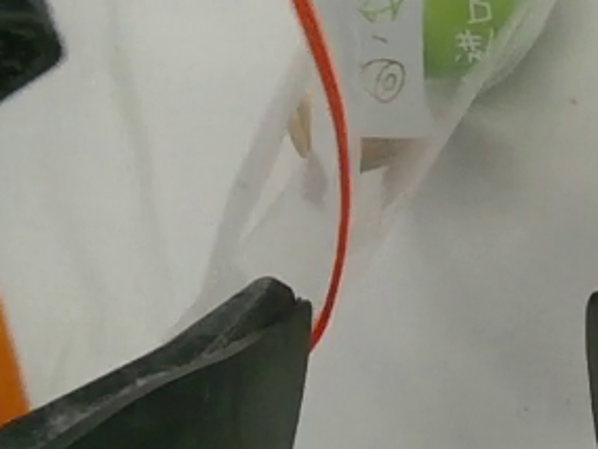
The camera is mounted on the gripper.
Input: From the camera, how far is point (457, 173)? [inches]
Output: 13.9 inches
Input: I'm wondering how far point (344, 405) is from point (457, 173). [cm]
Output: 10.6 centimeters
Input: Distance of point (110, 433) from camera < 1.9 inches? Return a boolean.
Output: false
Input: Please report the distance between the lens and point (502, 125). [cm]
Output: 34.3 centimeters
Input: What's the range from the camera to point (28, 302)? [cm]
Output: 54.9 centimeters
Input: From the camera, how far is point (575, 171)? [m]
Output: 0.317 meters
